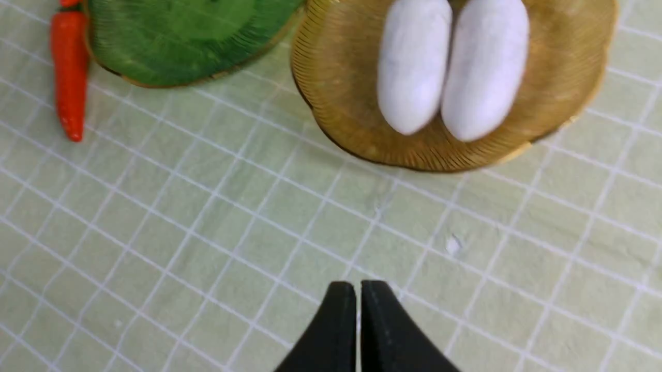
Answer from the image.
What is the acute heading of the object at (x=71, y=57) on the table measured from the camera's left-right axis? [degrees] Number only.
87
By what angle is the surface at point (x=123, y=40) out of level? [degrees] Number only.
40
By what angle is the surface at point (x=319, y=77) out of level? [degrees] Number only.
46
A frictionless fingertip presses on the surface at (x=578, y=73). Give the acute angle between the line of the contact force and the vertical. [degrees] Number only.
44
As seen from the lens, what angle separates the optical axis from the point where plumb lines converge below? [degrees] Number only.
23
